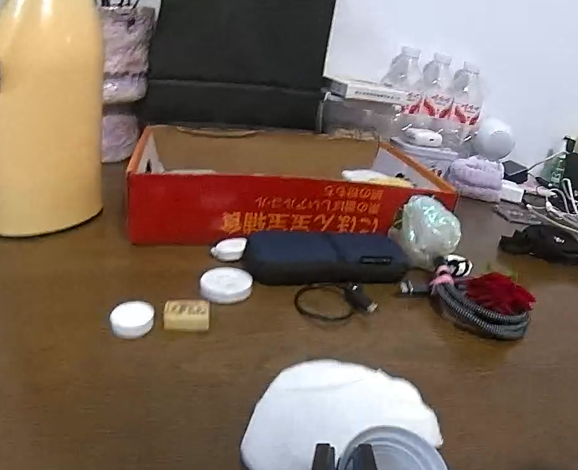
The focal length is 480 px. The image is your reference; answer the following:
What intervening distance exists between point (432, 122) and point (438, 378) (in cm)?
60.7

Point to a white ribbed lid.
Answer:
[394,458]

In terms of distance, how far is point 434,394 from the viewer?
0.285 meters

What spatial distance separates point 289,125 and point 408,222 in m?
0.335

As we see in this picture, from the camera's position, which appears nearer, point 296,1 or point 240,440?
point 240,440

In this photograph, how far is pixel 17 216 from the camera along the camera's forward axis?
16.76 inches

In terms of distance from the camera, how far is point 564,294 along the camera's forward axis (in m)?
0.456

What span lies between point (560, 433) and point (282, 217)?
305mm

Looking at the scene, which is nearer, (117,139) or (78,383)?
(78,383)

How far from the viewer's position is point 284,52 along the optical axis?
0.671 meters

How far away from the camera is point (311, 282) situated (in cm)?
39.8

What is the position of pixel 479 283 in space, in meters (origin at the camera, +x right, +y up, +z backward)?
(0.156, -0.036, -0.371)

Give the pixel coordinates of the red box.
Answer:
(278,214)

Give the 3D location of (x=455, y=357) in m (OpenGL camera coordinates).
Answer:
(0.121, -0.087, -0.325)

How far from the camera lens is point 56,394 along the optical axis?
24.8 cm

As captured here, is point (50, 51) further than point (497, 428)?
Yes

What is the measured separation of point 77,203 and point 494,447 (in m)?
0.433

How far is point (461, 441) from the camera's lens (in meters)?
0.246

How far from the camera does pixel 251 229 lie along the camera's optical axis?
0.455 m
